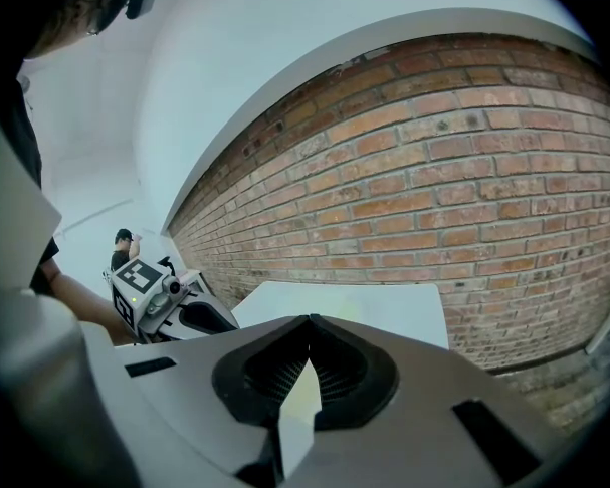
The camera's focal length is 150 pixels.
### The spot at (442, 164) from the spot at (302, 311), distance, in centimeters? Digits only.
62.3

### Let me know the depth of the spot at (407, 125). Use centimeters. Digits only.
27.6

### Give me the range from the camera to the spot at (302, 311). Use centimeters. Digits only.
52.8

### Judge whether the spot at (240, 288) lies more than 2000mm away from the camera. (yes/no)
No.

